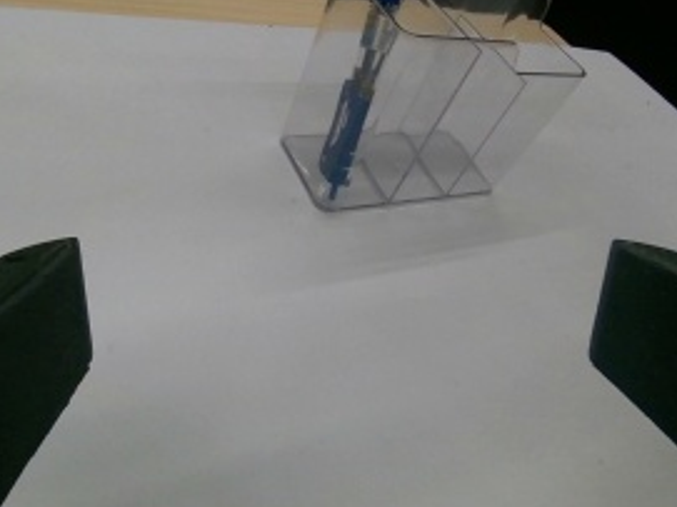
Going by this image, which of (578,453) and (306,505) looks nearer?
(306,505)

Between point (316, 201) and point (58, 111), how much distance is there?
13.5 cm

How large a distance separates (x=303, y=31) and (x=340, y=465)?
31.1cm

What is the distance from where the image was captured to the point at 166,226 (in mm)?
237

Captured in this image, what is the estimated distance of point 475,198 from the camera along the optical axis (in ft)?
1.09

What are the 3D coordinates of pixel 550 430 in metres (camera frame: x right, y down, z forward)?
(0.092, 0.077, 0.241)

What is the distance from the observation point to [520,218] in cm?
33.5

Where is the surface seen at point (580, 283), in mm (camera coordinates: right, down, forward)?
(137, 17, 315)

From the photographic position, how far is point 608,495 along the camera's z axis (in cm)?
23.0

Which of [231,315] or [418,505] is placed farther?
[231,315]

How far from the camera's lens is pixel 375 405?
21.7 centimetres

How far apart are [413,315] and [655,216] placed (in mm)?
240

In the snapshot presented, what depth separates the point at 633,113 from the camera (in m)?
0.50

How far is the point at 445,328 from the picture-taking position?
25.7cm

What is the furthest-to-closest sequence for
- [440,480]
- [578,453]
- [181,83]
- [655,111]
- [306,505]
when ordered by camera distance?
1. [655,111]
2. [181,83]
3. [578,453]
4. [440,480]
5. [306,505]

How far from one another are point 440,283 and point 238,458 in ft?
0.45

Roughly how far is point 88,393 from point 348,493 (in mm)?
97

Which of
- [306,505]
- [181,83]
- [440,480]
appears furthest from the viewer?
[181,83]

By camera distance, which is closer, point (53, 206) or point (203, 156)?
point (53, 206)

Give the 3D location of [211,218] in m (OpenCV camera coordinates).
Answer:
(-0.059, -0.016, 0.249)

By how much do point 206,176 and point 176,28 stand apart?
13.3 cm

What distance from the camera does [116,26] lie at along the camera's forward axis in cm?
31.9

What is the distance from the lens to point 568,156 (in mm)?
405
